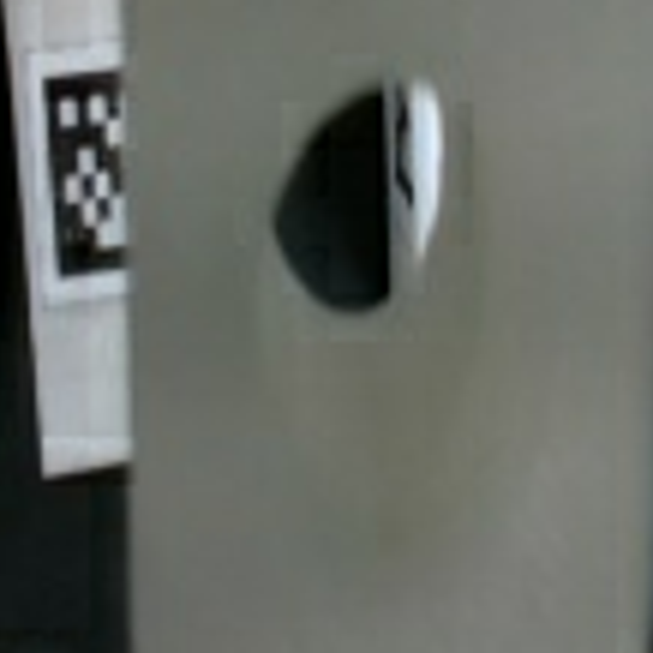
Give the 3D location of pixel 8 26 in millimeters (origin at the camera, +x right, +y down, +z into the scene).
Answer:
(-53, -28, 155)

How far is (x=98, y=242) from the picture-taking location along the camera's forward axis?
16.1 centimetres

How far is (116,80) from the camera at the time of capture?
158 mm

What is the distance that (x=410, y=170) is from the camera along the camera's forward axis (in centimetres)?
18.0

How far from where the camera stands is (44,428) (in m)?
0.16

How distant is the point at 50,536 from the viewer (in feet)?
0.67

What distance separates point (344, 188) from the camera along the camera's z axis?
0.19 m

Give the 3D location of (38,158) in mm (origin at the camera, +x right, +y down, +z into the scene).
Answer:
(-49, -16, 158)

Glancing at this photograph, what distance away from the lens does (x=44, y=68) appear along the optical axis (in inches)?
6.14

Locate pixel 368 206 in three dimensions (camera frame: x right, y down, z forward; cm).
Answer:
(0.9, -1.4, 19.4)

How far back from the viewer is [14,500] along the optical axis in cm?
20.1

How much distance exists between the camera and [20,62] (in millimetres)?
155
